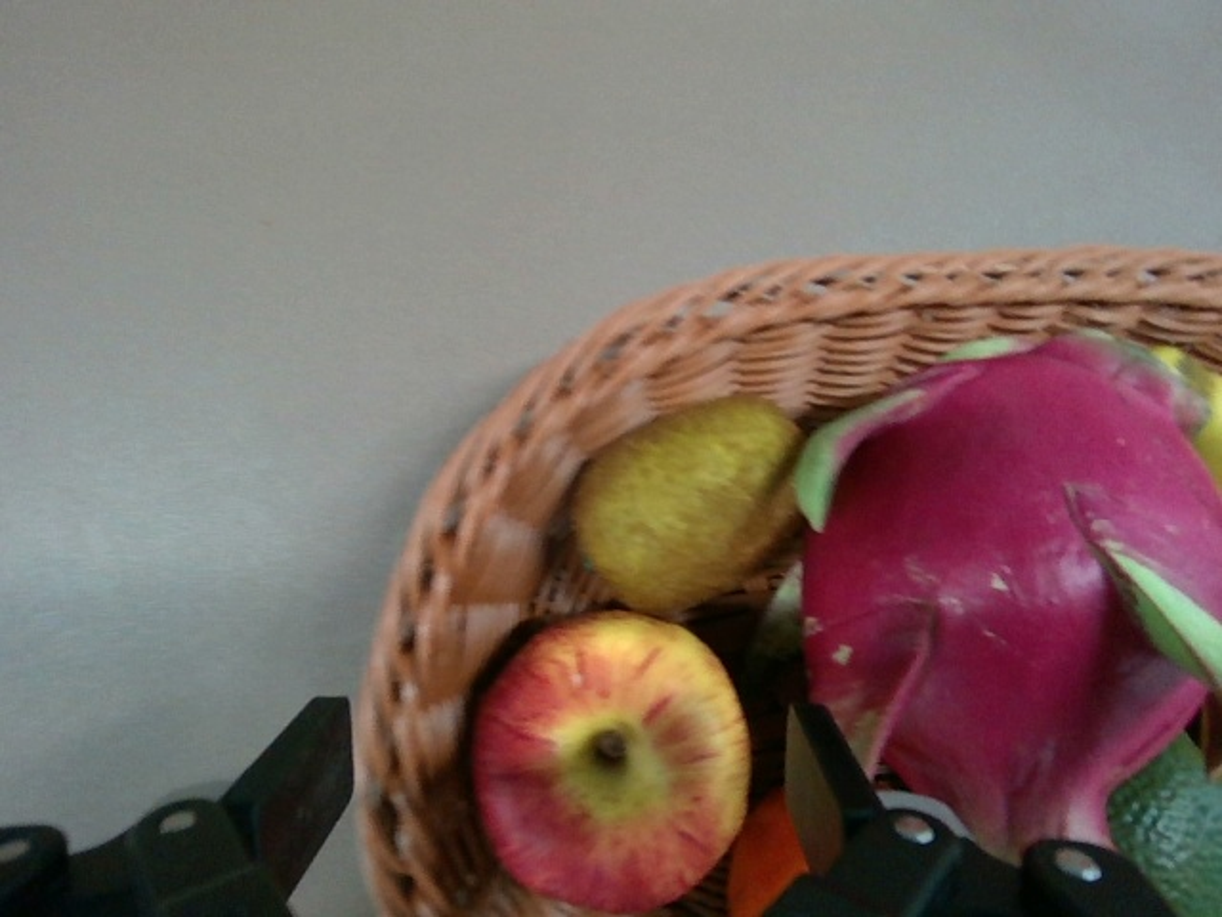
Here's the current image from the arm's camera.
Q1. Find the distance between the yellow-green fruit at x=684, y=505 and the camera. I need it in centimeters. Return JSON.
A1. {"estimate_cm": 18.4}

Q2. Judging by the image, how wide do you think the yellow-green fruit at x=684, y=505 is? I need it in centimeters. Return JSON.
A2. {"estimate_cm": 6.0}

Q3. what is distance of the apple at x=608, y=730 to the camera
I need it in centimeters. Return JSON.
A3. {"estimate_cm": 17.4}

